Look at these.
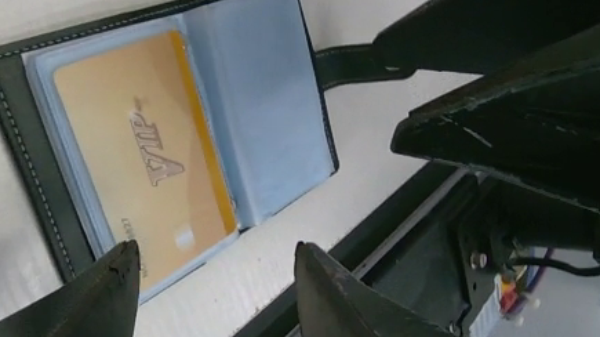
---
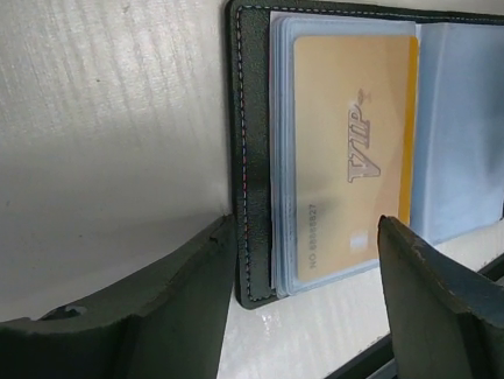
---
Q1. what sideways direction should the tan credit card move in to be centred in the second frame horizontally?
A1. left

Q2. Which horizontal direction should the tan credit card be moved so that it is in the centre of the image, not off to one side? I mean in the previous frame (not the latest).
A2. right

